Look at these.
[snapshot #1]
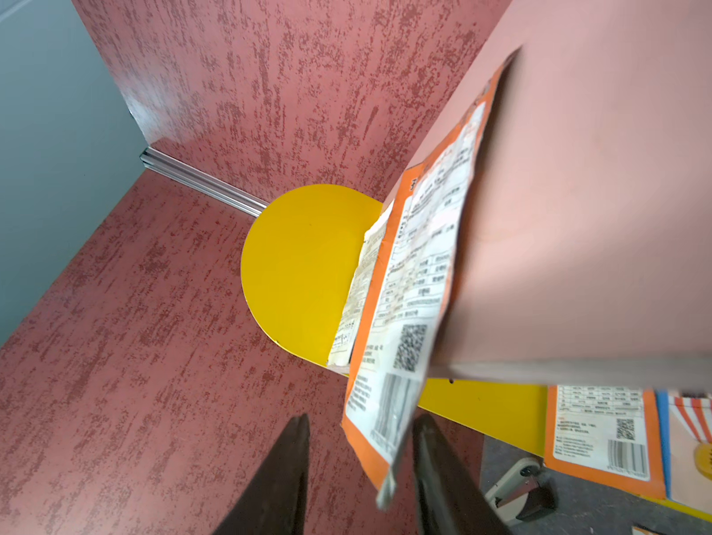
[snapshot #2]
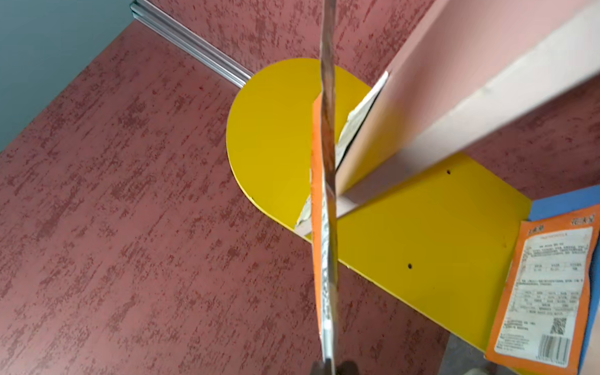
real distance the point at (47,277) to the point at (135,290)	15cm
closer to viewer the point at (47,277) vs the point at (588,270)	the point at (588,270)
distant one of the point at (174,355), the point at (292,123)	the point at (174,355)
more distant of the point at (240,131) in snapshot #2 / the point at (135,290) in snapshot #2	the point at (135,290) in snapshot #2
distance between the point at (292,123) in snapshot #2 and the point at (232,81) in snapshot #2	47cm
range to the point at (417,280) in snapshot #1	13cm
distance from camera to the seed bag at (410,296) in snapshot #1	13cm
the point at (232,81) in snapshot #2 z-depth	82cm
